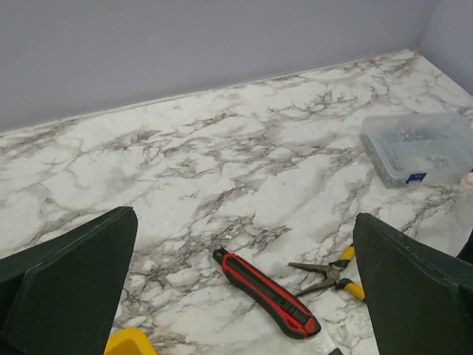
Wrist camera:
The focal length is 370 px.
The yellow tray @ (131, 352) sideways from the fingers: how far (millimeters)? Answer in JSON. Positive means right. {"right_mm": -118}
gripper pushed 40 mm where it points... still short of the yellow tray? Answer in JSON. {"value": false}
